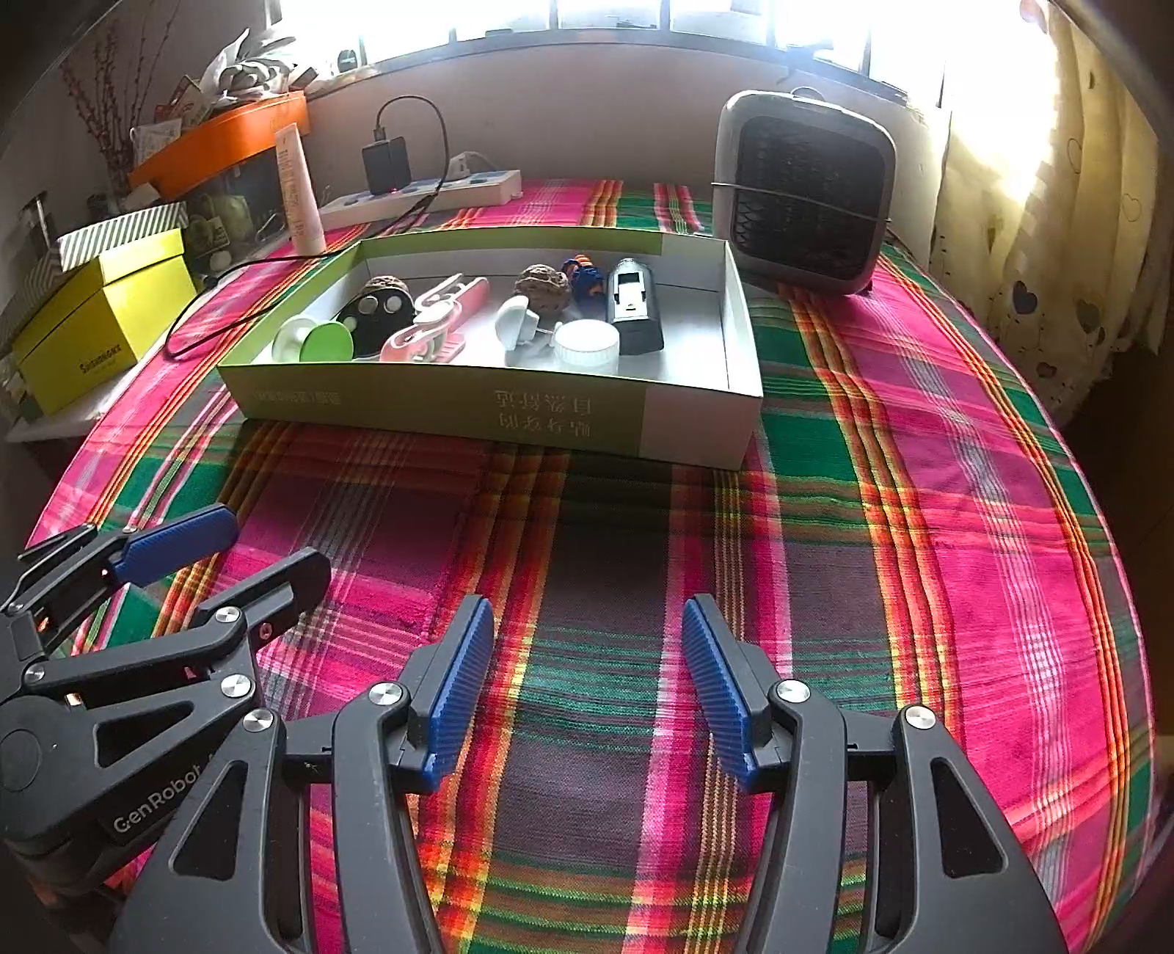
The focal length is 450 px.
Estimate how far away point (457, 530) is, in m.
0.14
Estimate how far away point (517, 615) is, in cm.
12.7
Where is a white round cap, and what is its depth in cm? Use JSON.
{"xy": [588, 342], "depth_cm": 17.7}
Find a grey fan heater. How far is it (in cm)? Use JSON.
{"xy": [808, 199], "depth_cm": 20.6}
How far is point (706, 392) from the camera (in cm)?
13.2
